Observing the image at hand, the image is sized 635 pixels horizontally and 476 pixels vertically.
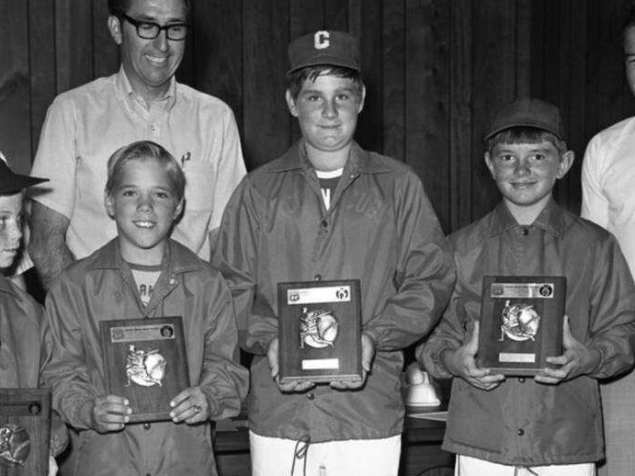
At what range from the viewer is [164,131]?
3.68 metres

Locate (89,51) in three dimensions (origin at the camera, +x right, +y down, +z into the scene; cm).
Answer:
(-113, -92, 562)

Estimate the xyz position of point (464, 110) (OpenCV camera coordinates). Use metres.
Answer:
(0.80, -0.69, 6.22)

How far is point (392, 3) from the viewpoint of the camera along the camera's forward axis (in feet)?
19.9

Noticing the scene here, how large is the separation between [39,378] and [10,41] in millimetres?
2997

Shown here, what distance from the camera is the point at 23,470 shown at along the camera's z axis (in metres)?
2.73

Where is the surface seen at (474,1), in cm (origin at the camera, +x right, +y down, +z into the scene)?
(86, -129, 622)

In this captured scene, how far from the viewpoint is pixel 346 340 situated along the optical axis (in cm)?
291

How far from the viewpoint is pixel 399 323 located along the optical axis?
301 centimetres

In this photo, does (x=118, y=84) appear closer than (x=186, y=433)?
No

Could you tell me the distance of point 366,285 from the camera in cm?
309

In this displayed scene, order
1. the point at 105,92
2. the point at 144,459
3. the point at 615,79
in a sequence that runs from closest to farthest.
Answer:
the point at 144,459 < the point at 105,92 < the point at 615,79

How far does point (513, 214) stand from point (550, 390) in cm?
50

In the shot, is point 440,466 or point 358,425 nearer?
point 358,425

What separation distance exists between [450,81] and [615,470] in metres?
3.31

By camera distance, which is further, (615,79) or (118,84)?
(615,79)

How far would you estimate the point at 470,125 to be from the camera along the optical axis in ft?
20.5

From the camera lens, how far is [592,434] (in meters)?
3.10

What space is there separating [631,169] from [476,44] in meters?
3.00

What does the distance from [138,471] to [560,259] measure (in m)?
1.29

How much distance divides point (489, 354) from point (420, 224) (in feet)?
1.32

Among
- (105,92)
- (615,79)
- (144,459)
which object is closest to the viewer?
(144,459)

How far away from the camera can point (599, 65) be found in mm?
5556
